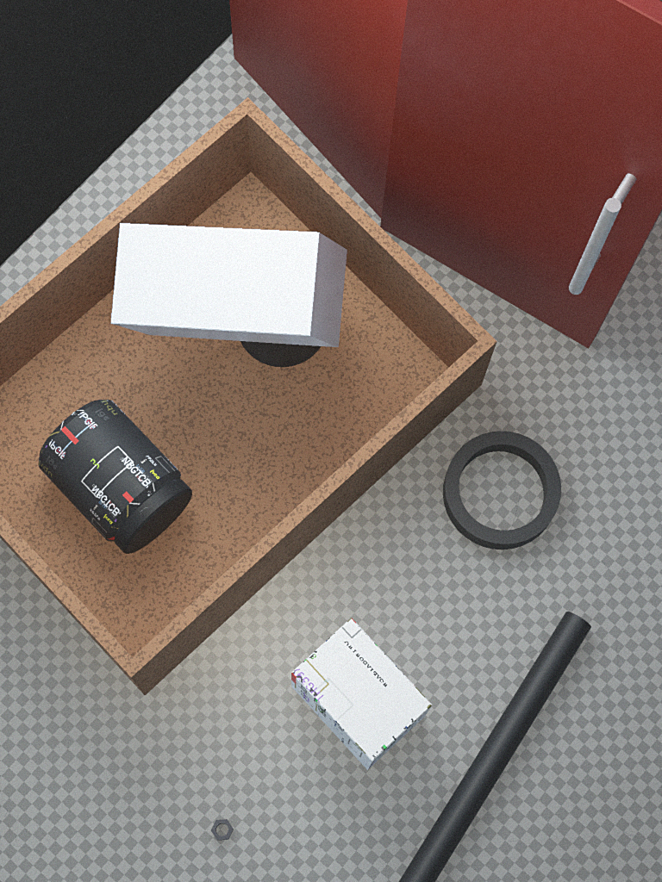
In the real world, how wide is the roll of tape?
0.3 feet

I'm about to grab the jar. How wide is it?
0.3 feet

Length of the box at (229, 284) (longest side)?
0.6 feet

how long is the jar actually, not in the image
0.4 feet

